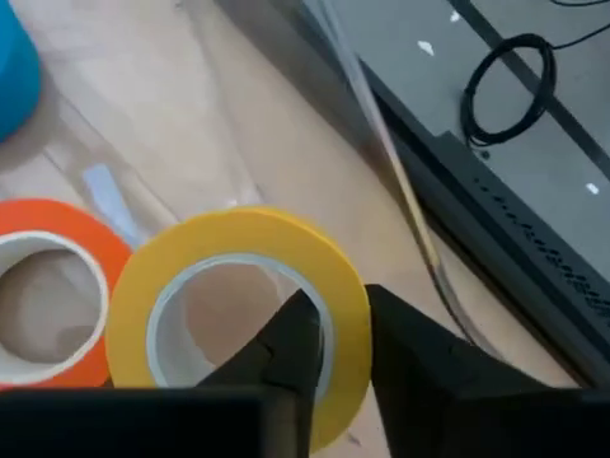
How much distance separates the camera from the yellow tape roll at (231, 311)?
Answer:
Looking through the camera, the yellow tape roll at (231, 311) is about 15.7 centimeters away.
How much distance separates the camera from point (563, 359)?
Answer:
Looking through the camera, point (563, 359) is about 19.8 centimeters away.
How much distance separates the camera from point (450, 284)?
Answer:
Looking through the camera, point (450, 284) is about 18.7 centimeters away.
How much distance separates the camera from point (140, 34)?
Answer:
Looking through the camera, point (140, 34) is about 16.6 centimeters away.
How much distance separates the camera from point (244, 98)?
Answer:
Looking through the camera, point (244, 98) is about 17.5 centimeters away.
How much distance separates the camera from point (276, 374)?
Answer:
Looking through the camera, point (276, 374) is about 6.1 centimeters away.
